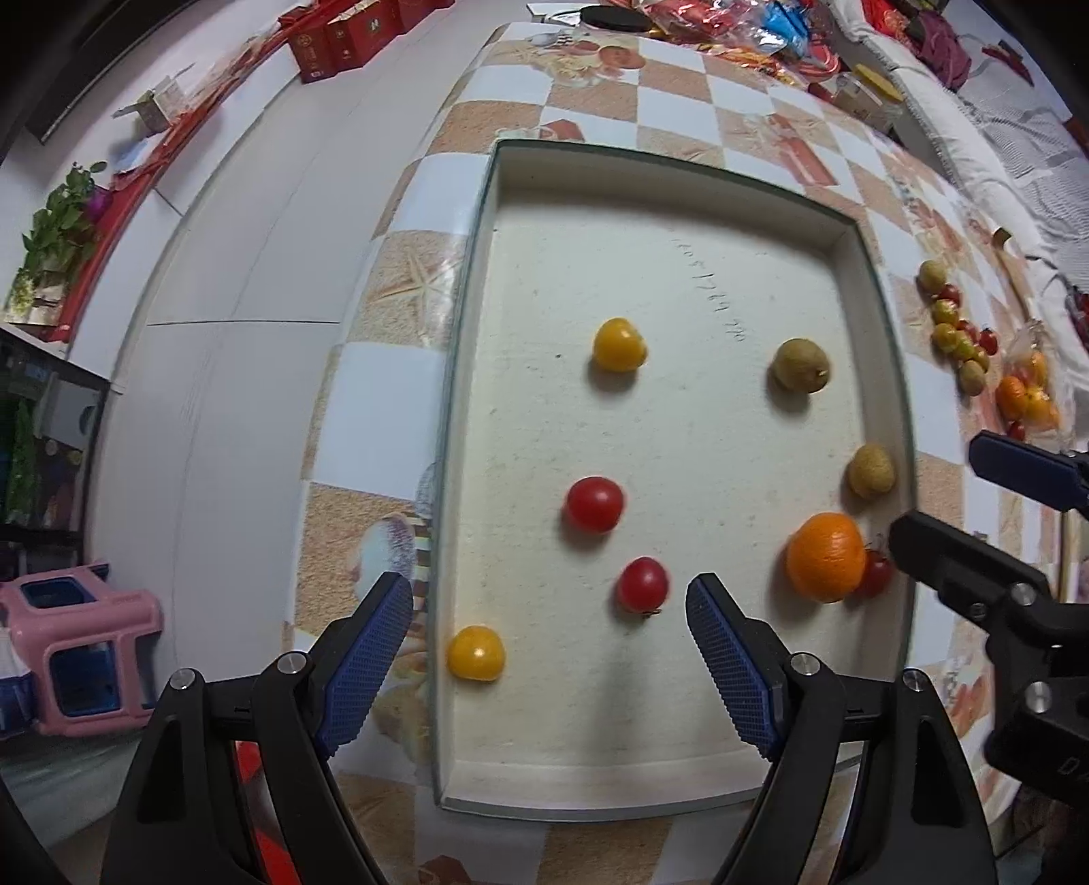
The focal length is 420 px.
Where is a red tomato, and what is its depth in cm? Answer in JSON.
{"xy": [595, 499], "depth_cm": 15.2}
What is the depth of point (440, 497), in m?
0.136
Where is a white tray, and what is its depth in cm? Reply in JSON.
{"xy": [603, 720], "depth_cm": 15.5}
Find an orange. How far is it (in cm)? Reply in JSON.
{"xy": [825, 551], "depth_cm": 13.9}
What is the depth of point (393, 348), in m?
0.176
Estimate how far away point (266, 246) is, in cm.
82.2
